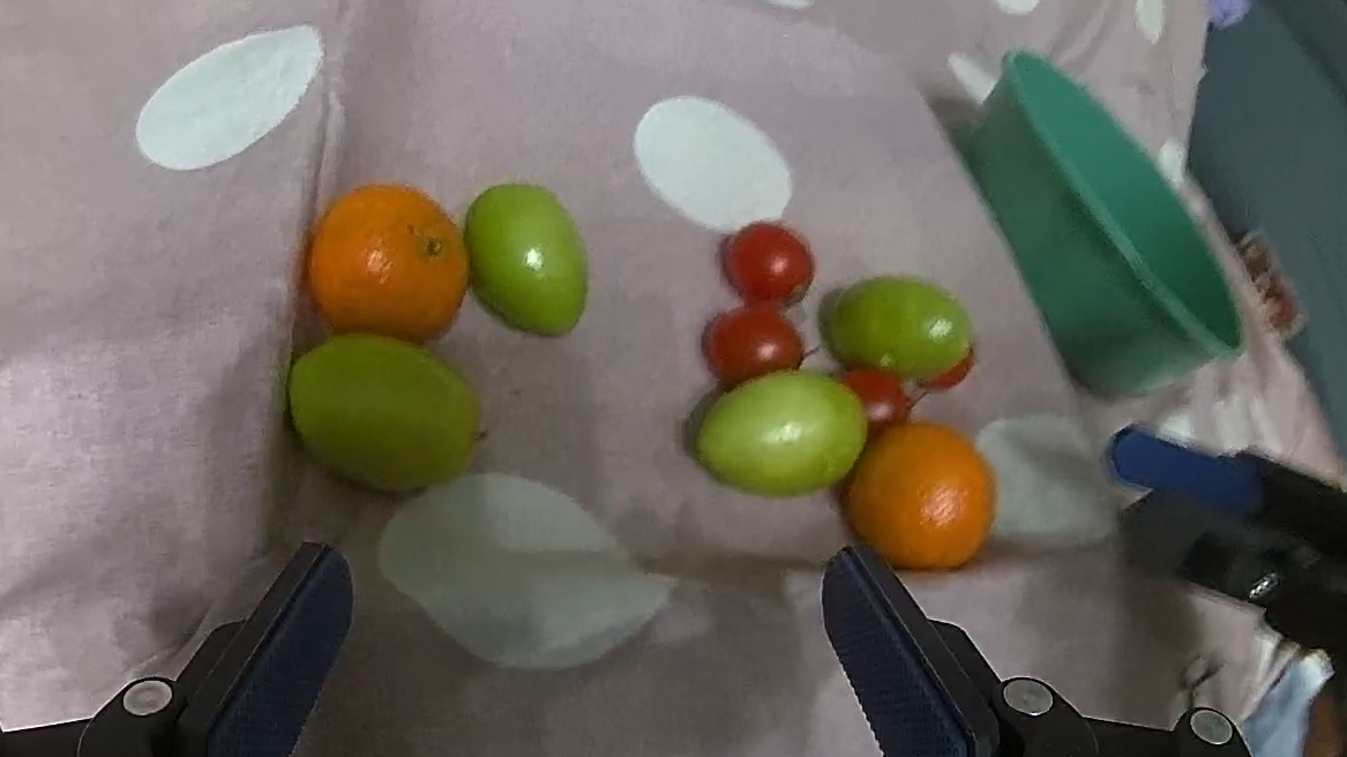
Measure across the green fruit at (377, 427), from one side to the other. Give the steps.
Physical span ~ 3.4 cm
Opposite edges: (365, 486), (397, 341)
Span in pixels = sqrt((397 - 365)**2 + (486 - 341)**2) = 148 px
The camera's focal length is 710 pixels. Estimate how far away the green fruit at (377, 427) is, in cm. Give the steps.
Depth = focal length * physical span / span in pixels = 710 * 3.4 / 148 = 16.3 cm
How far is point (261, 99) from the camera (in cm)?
19.2
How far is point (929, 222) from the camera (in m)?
0.29
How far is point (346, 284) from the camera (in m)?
0.16
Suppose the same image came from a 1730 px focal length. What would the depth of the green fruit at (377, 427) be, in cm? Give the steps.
Depth = focal length * physical span / span in pixels = 1730 * 3.4 / 148 = 39.7 cm
